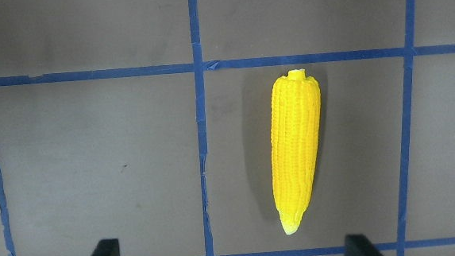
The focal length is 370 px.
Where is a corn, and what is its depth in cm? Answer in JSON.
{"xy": [297, 93], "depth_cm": 37.7}
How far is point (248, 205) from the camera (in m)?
0.446
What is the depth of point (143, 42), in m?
0.406
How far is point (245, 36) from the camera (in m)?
0.406
